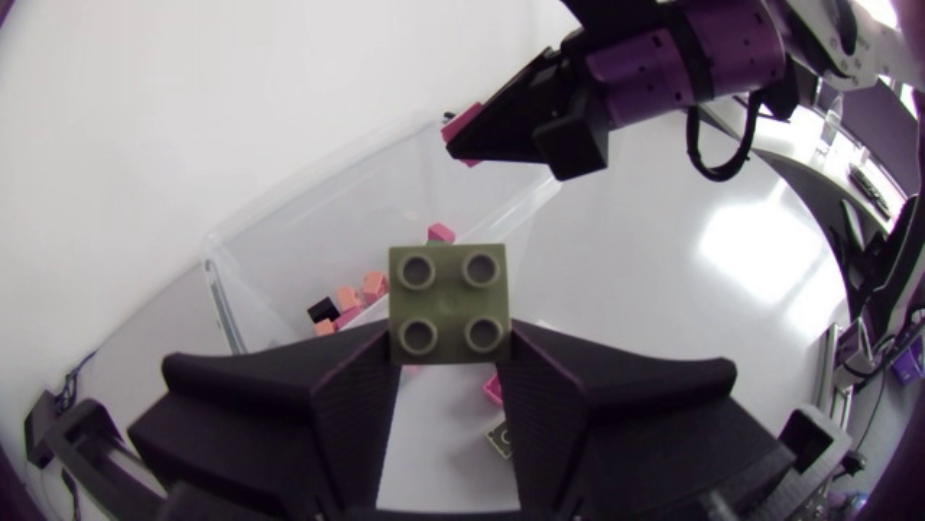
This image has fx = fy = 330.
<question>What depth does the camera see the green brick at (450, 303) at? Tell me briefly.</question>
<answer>Relative to the camera, the green brick at (450, 303) sits at a depth of 78 mm.</answer>
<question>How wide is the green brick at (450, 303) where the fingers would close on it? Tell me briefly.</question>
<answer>From the image, the width of the green brick at (450, 303) is estimated at 29 mm.</answer>
